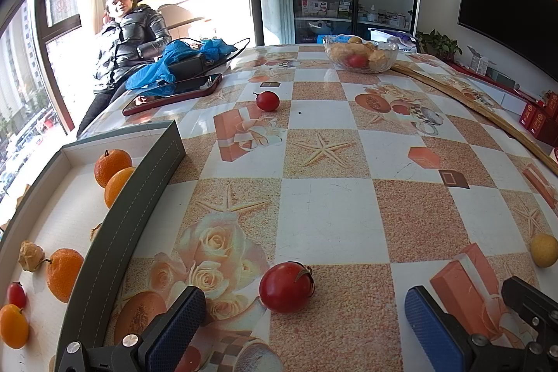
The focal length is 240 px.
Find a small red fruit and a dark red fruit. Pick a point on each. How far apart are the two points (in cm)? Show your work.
Small red fruit: pixel (287, 286), depth ~ 9.8 cm
Dark red fruit: pixel (268, 101), depth ~ 21.4 cm
Difference across the image ~ 15.0 cm
Depth difference = 21.4 - 9.8 = 11.6 cm
Straight-line distance = sqrt(difference across the image**2 + depth difference**2) = sqrt(15.0**2 + 11.6**2) = 19.0 cm
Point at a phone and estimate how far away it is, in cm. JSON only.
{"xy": [199, 87], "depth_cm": 27.9}
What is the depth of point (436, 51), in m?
1.413
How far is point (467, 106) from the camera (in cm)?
26.8
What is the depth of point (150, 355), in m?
0.056
